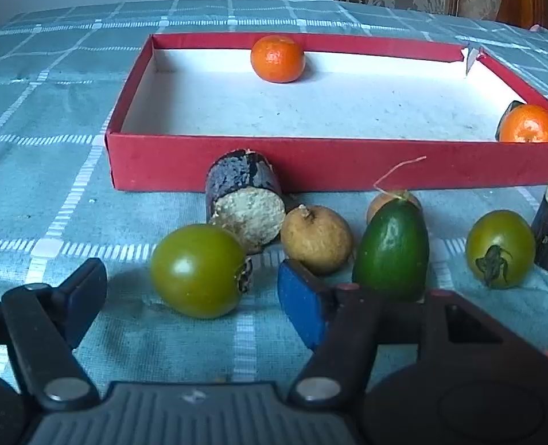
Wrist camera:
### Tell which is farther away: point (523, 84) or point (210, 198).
point (523, 84)

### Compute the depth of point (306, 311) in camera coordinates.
115 millimetres

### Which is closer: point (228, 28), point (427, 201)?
point (427, 201)

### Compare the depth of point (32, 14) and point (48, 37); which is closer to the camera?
point (48, 37)

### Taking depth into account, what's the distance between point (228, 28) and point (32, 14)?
374 millimetres

